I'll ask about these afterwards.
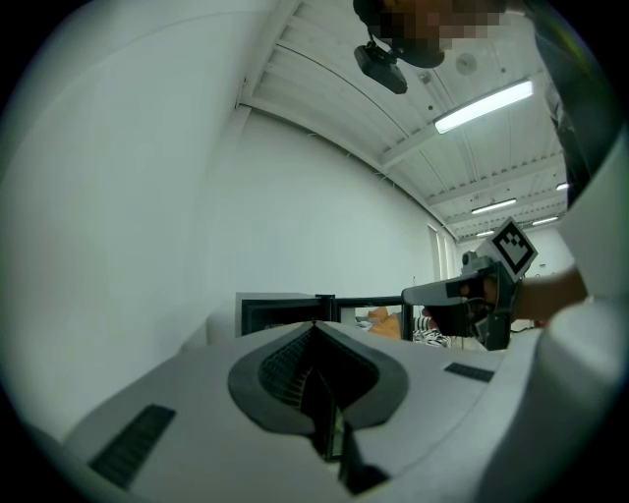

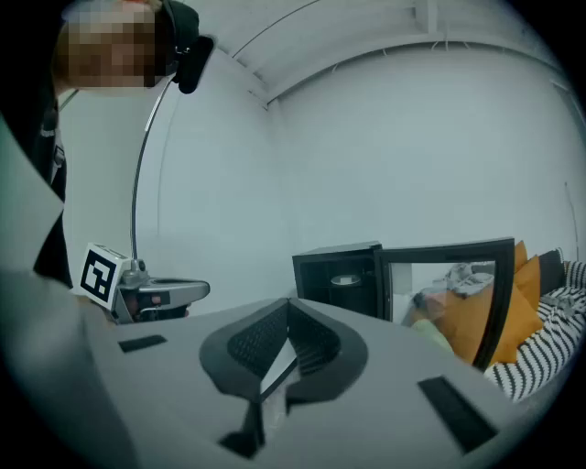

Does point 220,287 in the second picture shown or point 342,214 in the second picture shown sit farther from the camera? Checking point 220,287 in the second picture shown against point 342,214 in the second picture shown, the farther from the camera turns out to be point 342,214 in the second picture shown.
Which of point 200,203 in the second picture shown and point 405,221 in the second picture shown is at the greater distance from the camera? Given point 200,203 in the second picture shown and point 405,221 in the second picture shown, the farther one from the lens is point 405,221 in the second picture shown.
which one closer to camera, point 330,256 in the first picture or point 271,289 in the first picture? In the depth comparison of point 330,256 in the first picture and point 271,289 in the first picture, the closer one is point 271,289 in the first picture.
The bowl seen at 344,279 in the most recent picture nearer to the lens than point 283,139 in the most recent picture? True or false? True
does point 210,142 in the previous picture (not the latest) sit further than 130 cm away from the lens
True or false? False
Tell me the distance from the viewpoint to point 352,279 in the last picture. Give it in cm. From the lens, point 352,279 in the last picture is about 63 cm away.
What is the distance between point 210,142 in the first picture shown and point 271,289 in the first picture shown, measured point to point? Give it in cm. The direct distance between point 210,142 in the first picture shown and point 271,289 in the first picture shown works out to 113 cm.
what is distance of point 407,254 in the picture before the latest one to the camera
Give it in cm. In camera coordinates, point 407,254 in the picture before the latest one has a depth of 224 cm.
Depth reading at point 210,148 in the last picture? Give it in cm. The distance from the camera to point 210,148 in the last picture comes out to 71 cm.
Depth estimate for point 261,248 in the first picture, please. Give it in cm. Relative to the camera, point 261,248 in the first picture sits at a depth of 104 cm.
